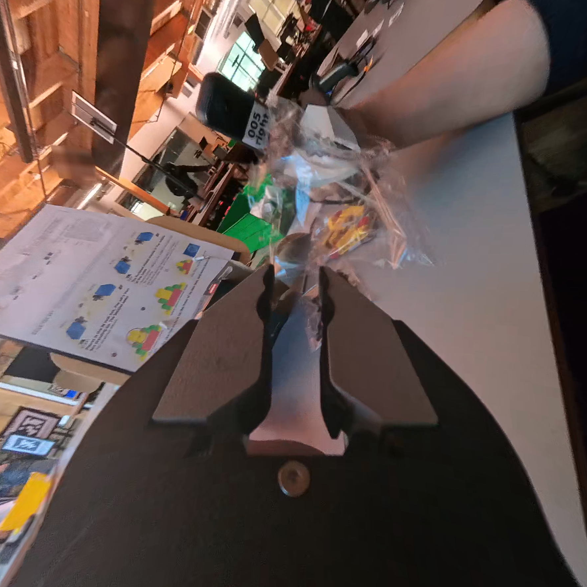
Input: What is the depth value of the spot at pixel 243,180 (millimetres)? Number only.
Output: 3797
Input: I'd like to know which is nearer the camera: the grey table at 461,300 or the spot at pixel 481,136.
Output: grey table at 461,300
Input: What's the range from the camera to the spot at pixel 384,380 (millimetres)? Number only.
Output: 73
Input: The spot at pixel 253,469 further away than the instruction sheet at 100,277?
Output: No
